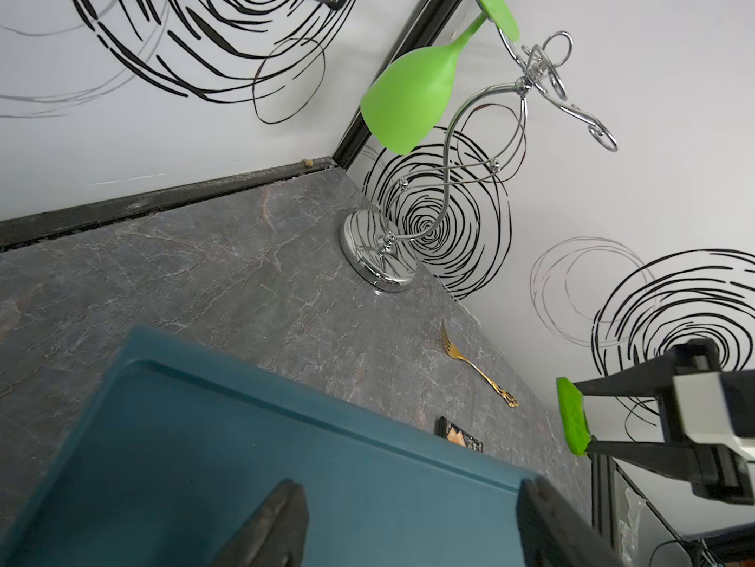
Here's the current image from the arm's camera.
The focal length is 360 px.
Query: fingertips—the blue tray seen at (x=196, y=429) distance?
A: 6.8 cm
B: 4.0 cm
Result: A
